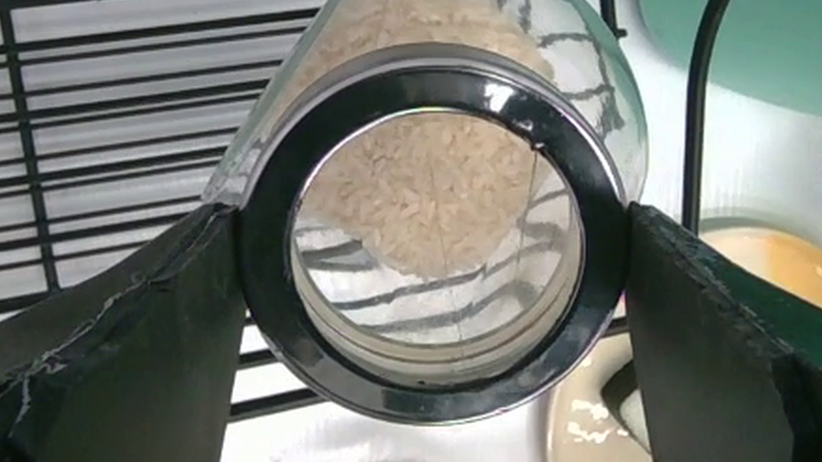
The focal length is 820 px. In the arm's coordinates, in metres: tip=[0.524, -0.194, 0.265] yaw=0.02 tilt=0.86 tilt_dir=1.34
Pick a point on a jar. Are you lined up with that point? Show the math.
Jar: pixel (432, 171)
Going straight down, the gripper lands at: (438, 225)
Error right in the picture: about -0.004 m
Error up in the picture: about 0.011 m
Picture right, in the arm's axes = (cos(yaw), sin(yaw)) = (cos(0.02), sin(0.02)) = (1.000, 0.020)
Picture up, in the arm's axes = (-sin(yaw), cos(yaw)) = (-0.020, 1.000)
Move = error right * picture right + error up * picture up = -0.004 * (1.000, 0.020) + 0.011 * (-0.020, 1.000) = (-0.004, 0.011) m
Goal = tip + move = (0.524, -0.194) + (-0.004, 0.011) = (0.520, -0.183) m
Length of the move = sqrt((-0.004)^2 + 0.011^2) = 0.012 m
Lined up (within 0.02 m)? 0.012 < 0.02, so yes
